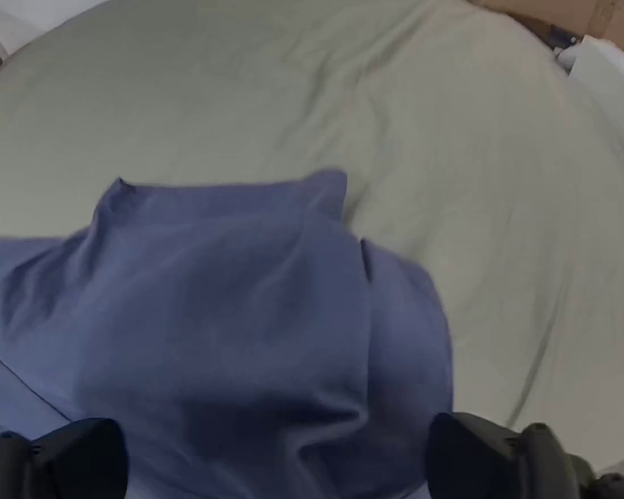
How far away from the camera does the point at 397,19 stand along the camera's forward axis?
1.107 feet

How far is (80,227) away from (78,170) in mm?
75

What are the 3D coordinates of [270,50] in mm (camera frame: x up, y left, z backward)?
(210, 38, -300)

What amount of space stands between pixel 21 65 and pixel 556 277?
1118 millimetres

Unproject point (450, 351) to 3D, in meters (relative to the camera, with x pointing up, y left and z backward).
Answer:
(-0.046, -0.066, -0.139)

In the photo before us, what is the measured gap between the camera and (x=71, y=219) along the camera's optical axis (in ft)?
0.655

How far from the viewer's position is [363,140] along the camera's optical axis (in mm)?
217

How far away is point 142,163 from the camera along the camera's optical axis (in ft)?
0.731

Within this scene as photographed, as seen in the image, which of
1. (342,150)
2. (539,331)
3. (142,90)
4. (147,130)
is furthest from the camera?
(142,90)

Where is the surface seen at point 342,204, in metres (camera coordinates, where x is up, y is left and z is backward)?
(0.026, -0.018, -0.186)

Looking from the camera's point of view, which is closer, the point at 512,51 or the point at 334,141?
the point at 334,141

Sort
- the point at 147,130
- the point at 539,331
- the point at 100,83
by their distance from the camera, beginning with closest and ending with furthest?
the point at 539,331
the point at 147,130
the point at 100,83

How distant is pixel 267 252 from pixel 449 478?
15.5 centimetres

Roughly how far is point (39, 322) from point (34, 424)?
0.291 ft

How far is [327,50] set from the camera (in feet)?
0.955

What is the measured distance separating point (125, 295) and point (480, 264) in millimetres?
221

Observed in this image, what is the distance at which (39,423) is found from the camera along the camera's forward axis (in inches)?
6.06

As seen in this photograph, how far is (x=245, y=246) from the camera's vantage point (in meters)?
0.200

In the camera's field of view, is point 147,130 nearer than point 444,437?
No

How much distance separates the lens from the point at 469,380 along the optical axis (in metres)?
0.135

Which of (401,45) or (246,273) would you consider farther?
(401,45)

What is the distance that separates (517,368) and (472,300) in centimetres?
4.3

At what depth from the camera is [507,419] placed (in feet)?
0.406
